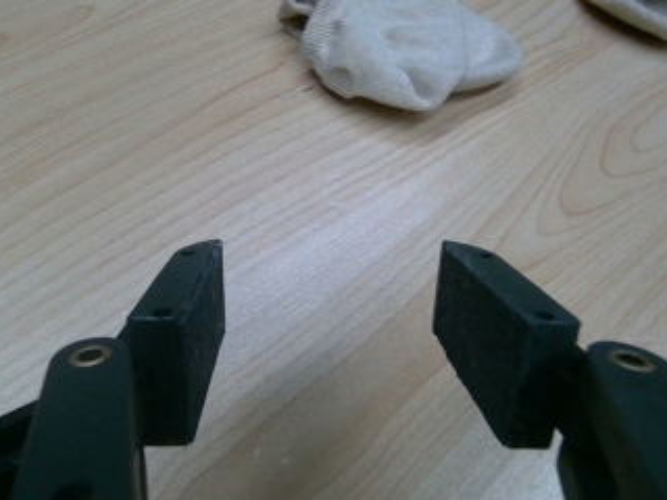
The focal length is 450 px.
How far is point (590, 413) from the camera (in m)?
0.060
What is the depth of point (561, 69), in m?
0.209
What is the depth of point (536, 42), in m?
0.220
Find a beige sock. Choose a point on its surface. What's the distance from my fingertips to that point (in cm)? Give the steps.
Where the fingertips would meet: at (328, 276), depth ~ 11.2 cm
Beige sock: at (405, 51), depth ~ 18.5 cm
Ahead = object depth - fingertip depth = 18.5 - 11.2 = 7.3 cm
Right of the fingertips ~ 3.9 cm
Down from the fingertips ~ -8.8 cm
Distance = sqrt(ahead**2 + right**2 + down**2) = sqrt(7.3**2 + 3.9**2 + (-8.8)**2) = 12.1 cm
